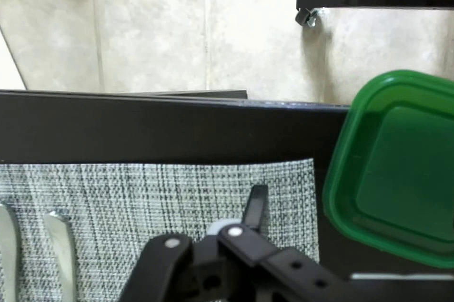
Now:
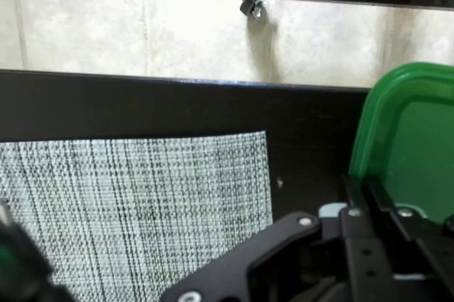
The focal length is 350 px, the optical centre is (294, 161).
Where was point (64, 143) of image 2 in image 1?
[120, 166]
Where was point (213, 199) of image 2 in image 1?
hidden
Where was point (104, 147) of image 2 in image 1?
[155, 171]
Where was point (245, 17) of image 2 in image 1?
[300, 27]
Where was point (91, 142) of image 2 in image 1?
[143, 166]
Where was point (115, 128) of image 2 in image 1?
[169, 151]
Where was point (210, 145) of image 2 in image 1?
[256, 173]
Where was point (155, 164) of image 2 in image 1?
[202, 190]
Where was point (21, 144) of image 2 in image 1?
[83, 166]
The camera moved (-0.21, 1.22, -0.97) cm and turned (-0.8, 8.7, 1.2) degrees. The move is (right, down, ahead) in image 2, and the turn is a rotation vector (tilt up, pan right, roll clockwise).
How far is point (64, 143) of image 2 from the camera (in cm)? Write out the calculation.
Match in image 1: (120, 166)
Lens distortion: small
With the camera's turn undone = (120, 166) rotated by (0.8, -8.7, -1.2) degrees = (48, 166)
Disparity in y = 166 - 143 = 23 px
Pixels from centre = 166 - 161 = 5 px
Depth = (focal length · move down - pixels from centre · move ahead) / disparity = (350 · 1.22 - 5 · (-0.97)) / 23 = (427 - (-4.85)) / 23 = 431.85 / 23 = 18.8 cm
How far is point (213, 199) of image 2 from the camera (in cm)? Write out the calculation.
Match in image 1: hidden, so can't triangulate
Depth by eye ≈ 19.0 cm
